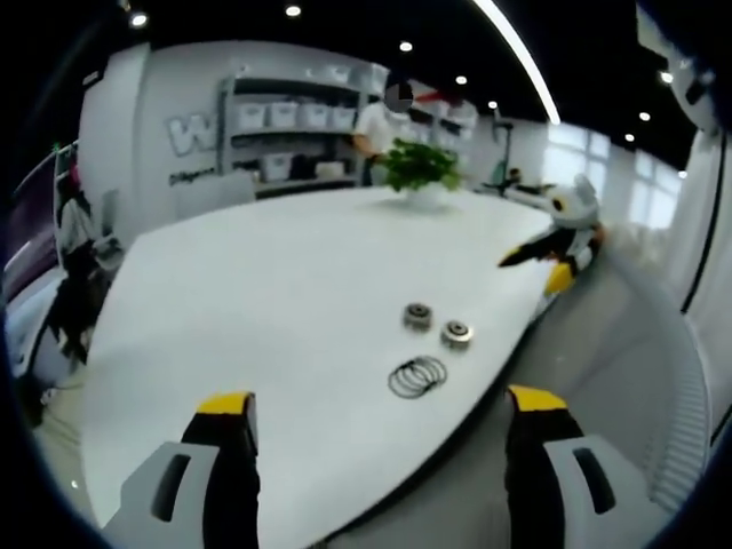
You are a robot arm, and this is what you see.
Input: How far away from the viewer does point [477, 133] sit? (in inches) Tell me briefly.
Output: The camera sees point [477, 133] at a depth of 169.5 inches.
Input: Say the depth of point [535, 308]. (in inches) Tell me briefly.
Output: Looking through the camera, point [535, 308] is about 15.0 inches away.
Input: What's the depth of point [273, 345] in this frame? (in inches) Tell me briefly.
Output: Point [273, 345] lies at roughly 10.9 inches from the camera.
